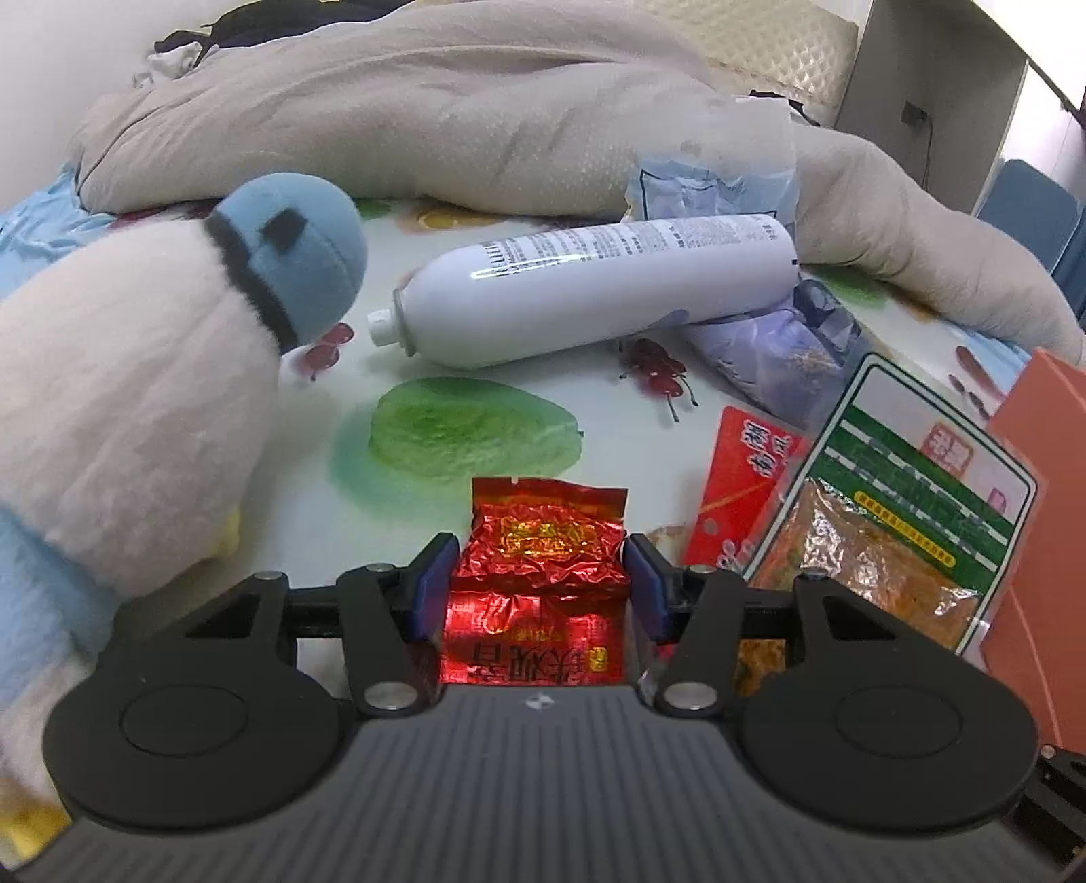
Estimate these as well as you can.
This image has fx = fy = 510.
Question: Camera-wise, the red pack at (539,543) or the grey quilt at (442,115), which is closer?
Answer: The red pack

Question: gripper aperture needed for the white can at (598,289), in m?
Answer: About 0.056 metres

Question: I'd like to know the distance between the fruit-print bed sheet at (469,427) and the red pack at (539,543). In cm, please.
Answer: About 8.5 centimetres

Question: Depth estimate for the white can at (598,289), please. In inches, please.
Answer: About 8.9 inches

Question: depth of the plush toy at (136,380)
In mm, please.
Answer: About 87 millimetres

